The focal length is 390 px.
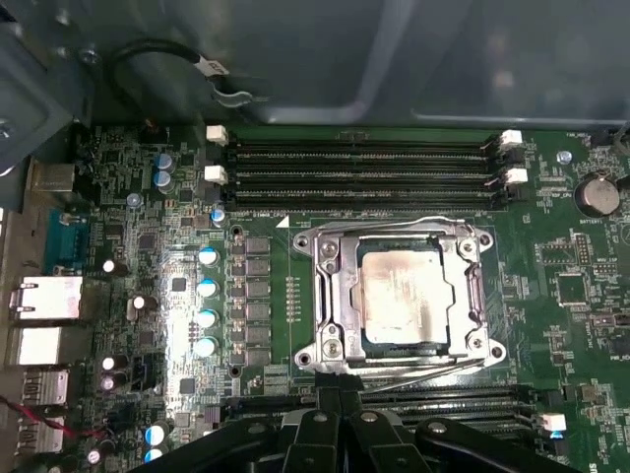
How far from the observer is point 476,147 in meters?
0.209

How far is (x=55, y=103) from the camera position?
0.139 m

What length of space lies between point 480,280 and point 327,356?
0.279 ft

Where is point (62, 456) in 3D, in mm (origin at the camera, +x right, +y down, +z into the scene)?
(-105, 89, 161)

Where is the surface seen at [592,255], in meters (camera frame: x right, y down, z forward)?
(0.150, 0.007, 0.207)

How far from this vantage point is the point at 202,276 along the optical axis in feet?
0.619

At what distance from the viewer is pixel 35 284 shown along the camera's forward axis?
15.3 cm

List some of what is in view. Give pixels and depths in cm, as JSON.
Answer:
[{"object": "green motherboard", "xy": [551, 247], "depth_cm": 20.6}, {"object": "cpu", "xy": [406, 301], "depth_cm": 18.6}]

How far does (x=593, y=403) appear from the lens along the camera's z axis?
192mm

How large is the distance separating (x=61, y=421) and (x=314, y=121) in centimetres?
18.0

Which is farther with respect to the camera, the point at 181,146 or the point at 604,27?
the point at 181,146

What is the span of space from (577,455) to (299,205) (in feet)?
0.595

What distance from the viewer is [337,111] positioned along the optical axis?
204mm

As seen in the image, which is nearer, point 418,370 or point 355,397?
point 355,397

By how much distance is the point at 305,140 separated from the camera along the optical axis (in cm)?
20.2

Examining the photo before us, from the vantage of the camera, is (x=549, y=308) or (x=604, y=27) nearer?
(x=604, y=27)

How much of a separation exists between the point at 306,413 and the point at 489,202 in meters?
0.151

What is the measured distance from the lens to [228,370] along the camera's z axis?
18.1cm
